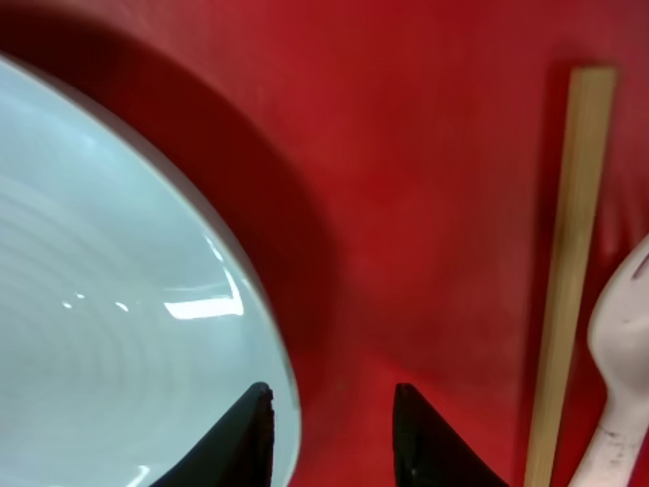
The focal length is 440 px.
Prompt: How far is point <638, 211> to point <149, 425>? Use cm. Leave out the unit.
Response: 15.0

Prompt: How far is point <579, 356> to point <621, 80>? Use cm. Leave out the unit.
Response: 7.0

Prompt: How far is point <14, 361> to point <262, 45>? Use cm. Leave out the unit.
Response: 12.1

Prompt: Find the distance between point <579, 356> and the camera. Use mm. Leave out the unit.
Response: 115

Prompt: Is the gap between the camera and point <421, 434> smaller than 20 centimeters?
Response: Yes

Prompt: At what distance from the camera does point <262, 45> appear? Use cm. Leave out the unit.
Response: 8.9

